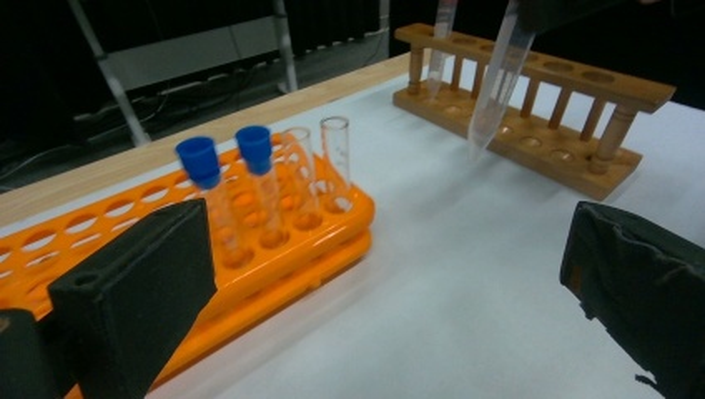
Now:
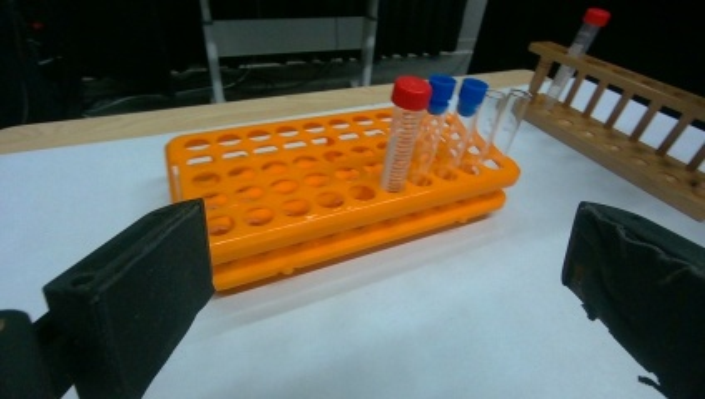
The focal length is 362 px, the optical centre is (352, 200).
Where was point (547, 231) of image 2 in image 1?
[430, 262]
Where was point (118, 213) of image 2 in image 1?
out of view
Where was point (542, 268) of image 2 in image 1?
[421, 320]
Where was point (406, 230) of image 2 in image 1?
[239, 322]
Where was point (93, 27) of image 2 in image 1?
out of view
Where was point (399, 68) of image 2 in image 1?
[326, 60]
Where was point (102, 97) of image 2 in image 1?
[7, 160]
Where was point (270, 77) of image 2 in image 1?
[192, 98]
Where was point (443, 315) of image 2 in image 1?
out of view
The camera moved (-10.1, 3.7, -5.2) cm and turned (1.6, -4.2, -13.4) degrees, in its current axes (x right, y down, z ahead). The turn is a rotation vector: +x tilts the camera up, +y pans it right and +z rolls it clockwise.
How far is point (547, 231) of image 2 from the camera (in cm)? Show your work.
Match in image 1: (430, 262)
Lens distortion: small
Without the rotation = (430, 262) rotated by (-1.6, 4.2, 13.4) degrees = (440, 293)
Parallax in x = 440 - 547 = -107 px
Pixels from centre = 440 - 352 = 88 px
Depth = (focal length * move right - pixels from centre * move ahead) / parallax = (362 * (-10.1) - 88 * (-5.2)) / (-107) = (-3656.2 - (-457.6)) / (-107) = -3198.6 / (-107) = 29.9 cm
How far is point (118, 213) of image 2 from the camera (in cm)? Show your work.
Match in image 1: out of view, so can't triangulate
Depth ~ 26.9 cm
